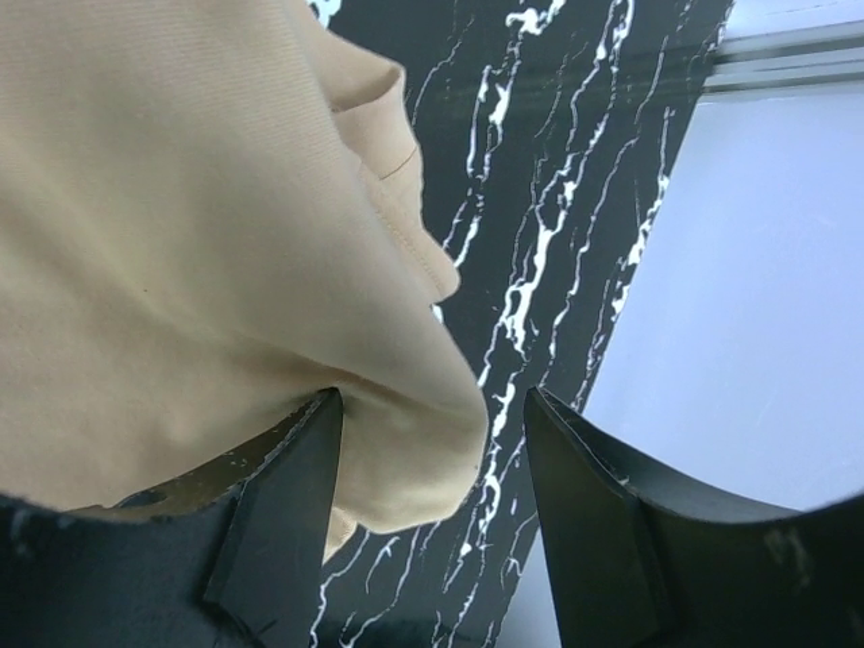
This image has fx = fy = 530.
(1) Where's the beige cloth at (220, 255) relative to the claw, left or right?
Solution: left
